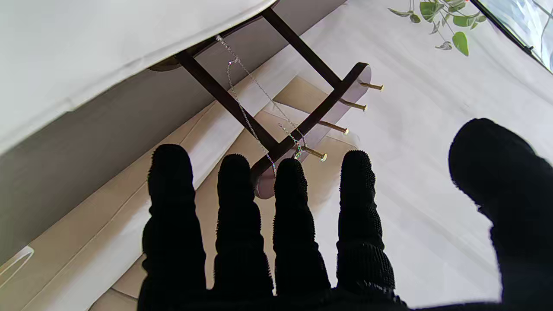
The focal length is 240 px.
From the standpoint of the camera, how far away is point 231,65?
1.396 feet

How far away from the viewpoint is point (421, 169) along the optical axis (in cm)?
53.3

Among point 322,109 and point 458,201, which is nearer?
point 322,109

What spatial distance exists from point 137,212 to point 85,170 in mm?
118

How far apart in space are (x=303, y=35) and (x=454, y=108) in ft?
1.45

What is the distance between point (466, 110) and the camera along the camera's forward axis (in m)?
0.62

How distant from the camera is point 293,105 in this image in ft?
1.74

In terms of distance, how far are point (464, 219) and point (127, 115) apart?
66.7 centimetres

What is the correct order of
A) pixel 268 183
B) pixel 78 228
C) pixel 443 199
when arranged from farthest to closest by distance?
pixel 443 199 → pixel 78 228 → pixel 268 183

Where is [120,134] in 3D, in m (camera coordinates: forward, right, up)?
(0.318, -0.217, 0.026)

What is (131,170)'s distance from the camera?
1.374 feet

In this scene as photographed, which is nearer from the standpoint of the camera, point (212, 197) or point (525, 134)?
point (212, 197)

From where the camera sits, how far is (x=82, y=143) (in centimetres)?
26.9

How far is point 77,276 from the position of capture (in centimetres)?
34.8

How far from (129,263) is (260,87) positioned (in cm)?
41.2

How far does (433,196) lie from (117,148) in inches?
23.88

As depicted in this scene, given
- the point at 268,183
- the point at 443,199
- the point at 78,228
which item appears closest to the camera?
the point at 268,183

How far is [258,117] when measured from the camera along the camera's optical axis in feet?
1.65

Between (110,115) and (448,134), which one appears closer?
(110,115)

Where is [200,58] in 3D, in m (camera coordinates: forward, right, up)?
(0.311, -0.106, 0.126)

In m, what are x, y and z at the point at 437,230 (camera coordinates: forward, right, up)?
(0.492, 0.329, -0.161)

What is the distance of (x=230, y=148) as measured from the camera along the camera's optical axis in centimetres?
48.7

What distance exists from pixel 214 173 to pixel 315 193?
20.3 centimetres
